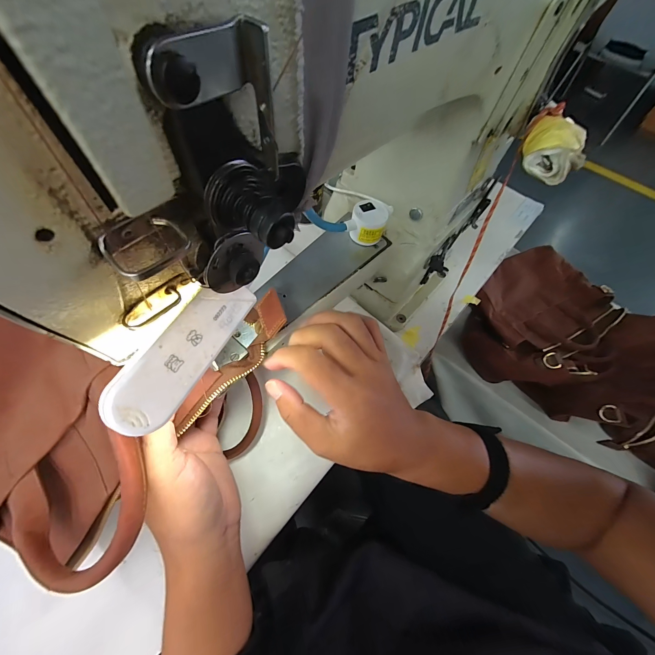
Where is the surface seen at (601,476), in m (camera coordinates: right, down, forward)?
(0.264, 0.144, 0.279)

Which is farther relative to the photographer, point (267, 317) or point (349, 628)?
point (349, 628)

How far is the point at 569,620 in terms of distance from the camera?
355 mm

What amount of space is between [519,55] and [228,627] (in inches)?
16.89

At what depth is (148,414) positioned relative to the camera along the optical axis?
0.107 meters

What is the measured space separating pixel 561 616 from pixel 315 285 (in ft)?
1.656

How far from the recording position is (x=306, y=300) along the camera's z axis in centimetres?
27.7

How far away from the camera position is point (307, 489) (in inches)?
12.82

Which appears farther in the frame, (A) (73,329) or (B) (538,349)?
(B) (538,349)

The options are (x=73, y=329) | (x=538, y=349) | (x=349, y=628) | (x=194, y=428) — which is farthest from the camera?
(x=538, y=349)

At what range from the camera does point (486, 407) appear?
66.0 centimetres

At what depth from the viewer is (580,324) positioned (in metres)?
0.622

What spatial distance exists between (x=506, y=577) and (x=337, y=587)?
22.6cm

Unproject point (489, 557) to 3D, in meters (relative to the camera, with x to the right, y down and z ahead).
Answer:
(0.225, 0.319, 0.400)

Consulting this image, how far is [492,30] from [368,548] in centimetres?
57.1

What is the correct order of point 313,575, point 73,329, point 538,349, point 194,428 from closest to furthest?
point 73,329, point 194,428, point 313,575, point 538,349

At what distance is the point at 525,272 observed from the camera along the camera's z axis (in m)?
0.685

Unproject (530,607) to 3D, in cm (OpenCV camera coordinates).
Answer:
(25.5, 35.1, 36.3)

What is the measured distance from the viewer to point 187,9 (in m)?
0.064

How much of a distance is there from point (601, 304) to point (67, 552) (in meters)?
0.948

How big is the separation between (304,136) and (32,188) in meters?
0.086

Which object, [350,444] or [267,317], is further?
[267,317]

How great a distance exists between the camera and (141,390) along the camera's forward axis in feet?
0.348
